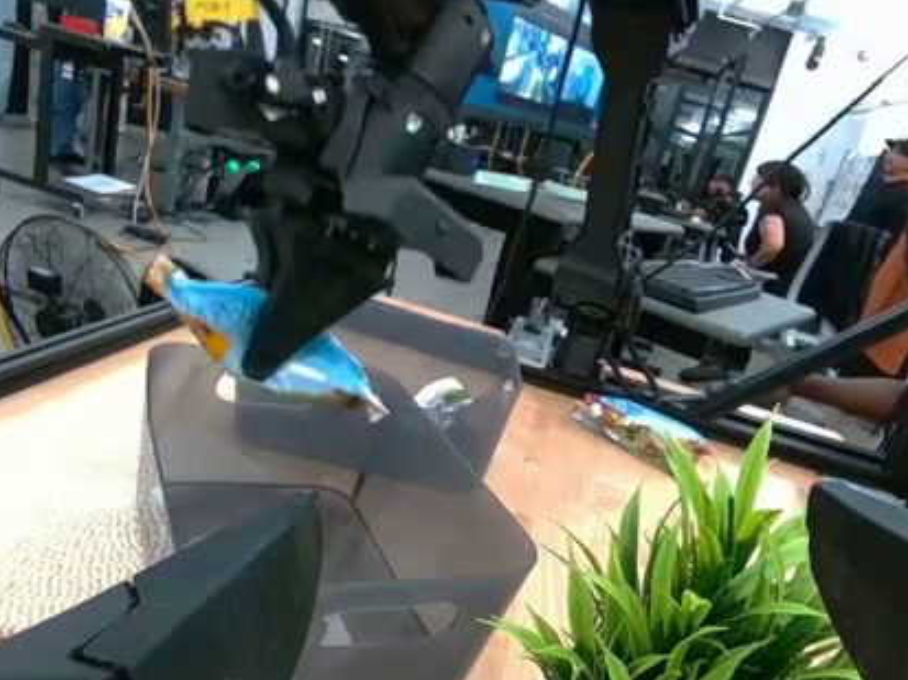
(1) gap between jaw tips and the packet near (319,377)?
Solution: 26.0 cm
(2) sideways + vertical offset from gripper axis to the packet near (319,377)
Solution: 9.6 cm left / 6.1 cm down
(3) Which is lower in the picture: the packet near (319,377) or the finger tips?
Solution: the finger tips
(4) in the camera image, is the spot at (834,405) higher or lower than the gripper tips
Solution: higher
